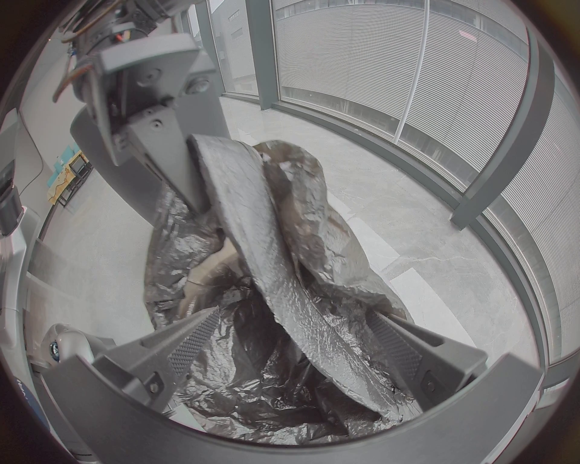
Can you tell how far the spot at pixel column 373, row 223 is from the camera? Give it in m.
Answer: approx. 0.452m
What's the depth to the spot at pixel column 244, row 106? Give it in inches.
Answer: approx. 47.5in
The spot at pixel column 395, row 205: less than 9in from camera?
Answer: no
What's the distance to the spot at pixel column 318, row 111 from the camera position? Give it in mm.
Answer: approx. 847mm
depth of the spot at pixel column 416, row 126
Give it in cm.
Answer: approx. 46.8cm
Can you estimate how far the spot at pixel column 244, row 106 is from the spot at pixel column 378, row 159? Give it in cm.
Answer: approx. 132.8cm
